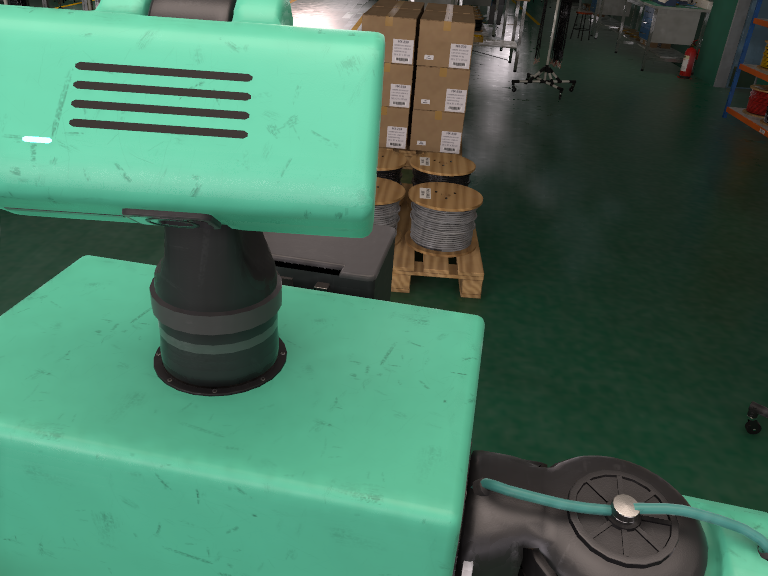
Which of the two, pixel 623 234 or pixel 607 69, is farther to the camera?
pixel 607 69

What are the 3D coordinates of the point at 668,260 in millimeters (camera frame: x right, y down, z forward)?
(1629, -157, 3844)

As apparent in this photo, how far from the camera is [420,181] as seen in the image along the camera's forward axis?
3.822m

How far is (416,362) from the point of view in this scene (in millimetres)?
429

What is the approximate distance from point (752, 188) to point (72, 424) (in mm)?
5660

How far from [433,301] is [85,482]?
2.918 metres

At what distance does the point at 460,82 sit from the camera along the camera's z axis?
4.669 meters

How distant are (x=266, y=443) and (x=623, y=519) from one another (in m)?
0.200

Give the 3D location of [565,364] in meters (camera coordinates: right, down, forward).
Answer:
(0.768, 0.324, 2.842)

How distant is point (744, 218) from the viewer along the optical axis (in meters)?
4.524

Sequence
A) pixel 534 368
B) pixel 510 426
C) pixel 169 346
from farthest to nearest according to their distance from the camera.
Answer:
pixel 534 368, pixel 510 426, pixel 169 346

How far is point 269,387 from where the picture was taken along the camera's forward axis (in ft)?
1.299

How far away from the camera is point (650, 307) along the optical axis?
3334 millimetres

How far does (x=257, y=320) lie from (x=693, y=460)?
237.4 cm

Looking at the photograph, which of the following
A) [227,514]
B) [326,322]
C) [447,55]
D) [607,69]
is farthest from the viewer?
[607,69]

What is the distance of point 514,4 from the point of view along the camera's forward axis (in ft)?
55.629

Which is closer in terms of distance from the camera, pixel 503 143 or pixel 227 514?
pixel 227 514

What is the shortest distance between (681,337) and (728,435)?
68.8 cm

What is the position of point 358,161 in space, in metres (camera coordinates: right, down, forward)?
(-0.010, -0.052, 0.276)

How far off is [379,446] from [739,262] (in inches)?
160.98

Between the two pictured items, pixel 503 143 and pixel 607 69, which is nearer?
pixel 503 143

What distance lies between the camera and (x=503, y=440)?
2392 mm

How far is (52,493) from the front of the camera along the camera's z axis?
365 millimetres
